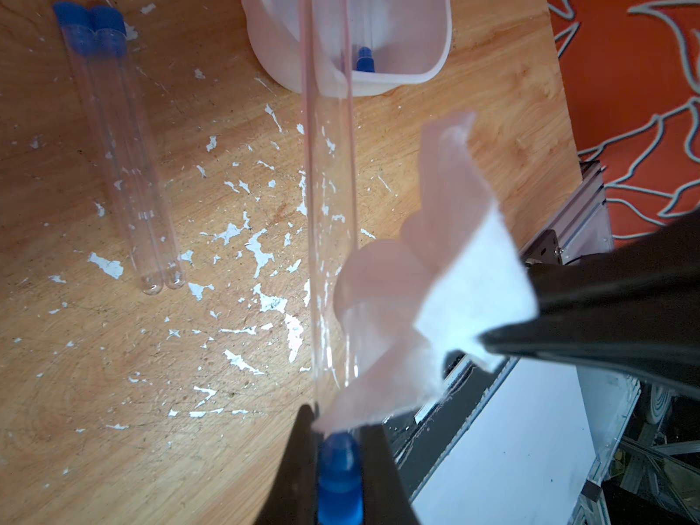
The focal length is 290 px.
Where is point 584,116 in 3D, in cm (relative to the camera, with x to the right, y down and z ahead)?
(42.9, -25.1, 54.1)

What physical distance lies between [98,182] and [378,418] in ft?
0.684

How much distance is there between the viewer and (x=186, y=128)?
20.1 cm

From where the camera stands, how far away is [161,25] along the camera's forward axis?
0.189 meters

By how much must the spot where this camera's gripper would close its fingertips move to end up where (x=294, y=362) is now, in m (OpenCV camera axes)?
(-0.046, 0.033, 0.159)

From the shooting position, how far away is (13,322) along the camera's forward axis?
0.536ft

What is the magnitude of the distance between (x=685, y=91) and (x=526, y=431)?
1.749 feet

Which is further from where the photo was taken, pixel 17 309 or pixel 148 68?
pixel 148 68

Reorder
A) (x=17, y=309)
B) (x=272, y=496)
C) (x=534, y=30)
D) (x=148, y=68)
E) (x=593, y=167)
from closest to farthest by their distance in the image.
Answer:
(x=272, y=496)
(x=17, y=309)
(x=148, y=68)
(x=534, y=30)
(x=593, y=167)

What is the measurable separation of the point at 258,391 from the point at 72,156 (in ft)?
0.642

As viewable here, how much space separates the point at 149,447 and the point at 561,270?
0.849ft

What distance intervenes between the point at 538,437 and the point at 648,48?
58.7cm

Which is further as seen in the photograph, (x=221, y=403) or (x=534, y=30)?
(x=534, y=30)

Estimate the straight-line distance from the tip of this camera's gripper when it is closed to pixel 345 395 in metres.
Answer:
0.019

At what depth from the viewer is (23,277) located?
16.4cm

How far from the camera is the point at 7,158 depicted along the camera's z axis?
0.157 meters

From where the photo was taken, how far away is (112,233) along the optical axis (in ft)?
0.602

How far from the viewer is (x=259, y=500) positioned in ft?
0.813

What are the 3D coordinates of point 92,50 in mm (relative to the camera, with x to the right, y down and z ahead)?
(-155, -120, 170)

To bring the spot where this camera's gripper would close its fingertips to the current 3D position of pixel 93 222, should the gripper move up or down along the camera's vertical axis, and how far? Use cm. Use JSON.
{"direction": "up", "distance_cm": 7.1}

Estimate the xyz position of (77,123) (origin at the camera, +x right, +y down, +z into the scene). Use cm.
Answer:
(-16.4, -7.8, 17.1)

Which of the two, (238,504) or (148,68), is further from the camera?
(238,504)

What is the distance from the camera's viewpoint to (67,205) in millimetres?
171

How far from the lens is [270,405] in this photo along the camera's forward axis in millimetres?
247

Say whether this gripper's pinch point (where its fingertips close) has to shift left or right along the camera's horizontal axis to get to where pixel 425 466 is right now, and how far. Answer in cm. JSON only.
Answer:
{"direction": "right", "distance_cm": 9.0}

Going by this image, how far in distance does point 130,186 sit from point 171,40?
97 mm

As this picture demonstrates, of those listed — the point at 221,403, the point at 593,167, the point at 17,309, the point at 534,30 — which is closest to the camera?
the point at 17,309
